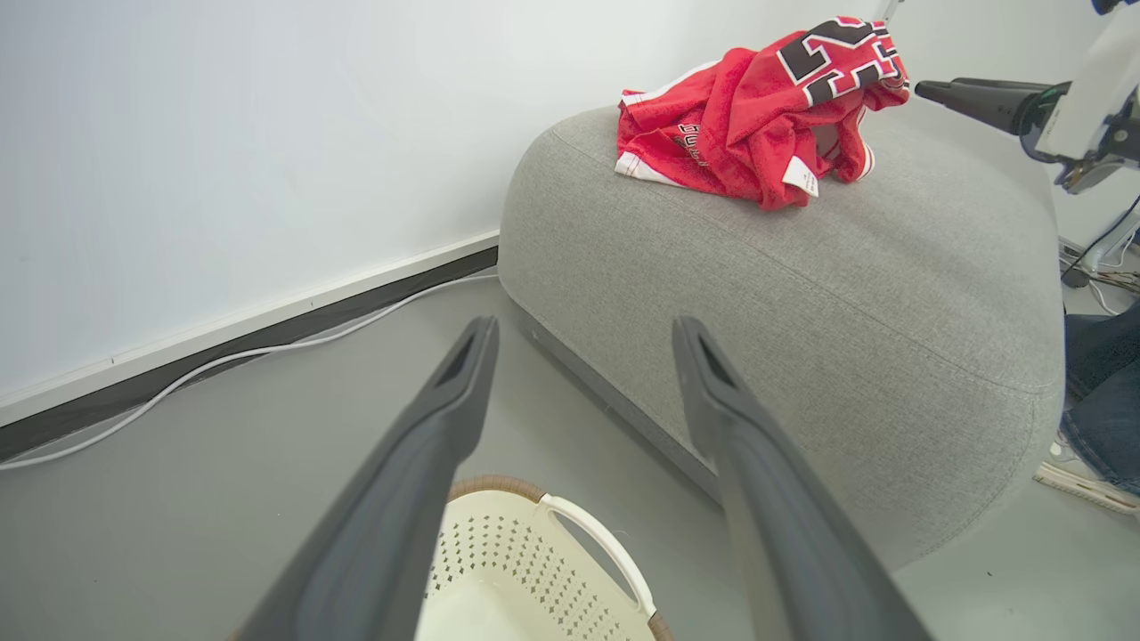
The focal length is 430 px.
the basket at (520, 586) or the fabric at (892, 348) nearer to camera
A. the fabric
B. the basket
A
Give me a length estimate for the garment at (745, 130).
A. 23.3 centimeters
B. 35.0 centimeters
A
Say the depth of the garment at (745, 130).
A. 32.3 centimeters
B. 52.2 centimeters
A
How far is the garment at (745, 130) to the fabric at (892, 348)?
A. 18.6 centimeters
B. 4.4 centimeters
C. 9.0 centimeters
D. 38.2 centimeters
A
